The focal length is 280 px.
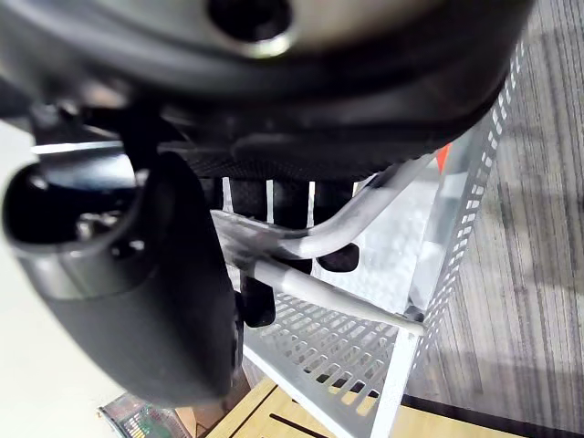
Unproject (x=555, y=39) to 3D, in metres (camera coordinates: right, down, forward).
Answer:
(0.457, -0.325, 0.471)

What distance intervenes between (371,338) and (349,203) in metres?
0.235

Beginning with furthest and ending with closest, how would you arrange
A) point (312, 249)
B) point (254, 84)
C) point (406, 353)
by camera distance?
1. point (406, 353)
2. point (312, 249)
3. point (254, 84)

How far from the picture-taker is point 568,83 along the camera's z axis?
18.87 inches

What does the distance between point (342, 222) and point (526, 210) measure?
0.685 m

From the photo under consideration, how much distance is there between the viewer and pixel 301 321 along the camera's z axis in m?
0.311

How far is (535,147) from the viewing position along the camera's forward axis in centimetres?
54.3

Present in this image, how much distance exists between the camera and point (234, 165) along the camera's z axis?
0.070 meters

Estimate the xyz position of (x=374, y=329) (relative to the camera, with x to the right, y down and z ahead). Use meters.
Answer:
(0.082, 0.113, 0.292)

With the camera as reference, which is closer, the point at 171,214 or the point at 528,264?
the point at 171,214

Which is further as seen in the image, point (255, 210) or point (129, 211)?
point (255, 210)

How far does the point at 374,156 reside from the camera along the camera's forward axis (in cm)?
6.6

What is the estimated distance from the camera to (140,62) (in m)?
0.038

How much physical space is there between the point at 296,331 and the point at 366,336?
0.074 meters

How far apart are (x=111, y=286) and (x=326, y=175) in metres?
0.058

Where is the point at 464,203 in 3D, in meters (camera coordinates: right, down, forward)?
(0.090, -0.010, 0.148)

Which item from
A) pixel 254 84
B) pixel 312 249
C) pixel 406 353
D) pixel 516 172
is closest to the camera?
pixel 254 84

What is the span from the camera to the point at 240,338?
0.098m

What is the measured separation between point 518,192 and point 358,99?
28.01 inches

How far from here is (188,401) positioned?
0.249ft

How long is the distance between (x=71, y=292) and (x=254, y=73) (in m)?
0.044

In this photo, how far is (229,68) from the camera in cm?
4.0

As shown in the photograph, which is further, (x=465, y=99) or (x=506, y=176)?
(x=506, y=176)
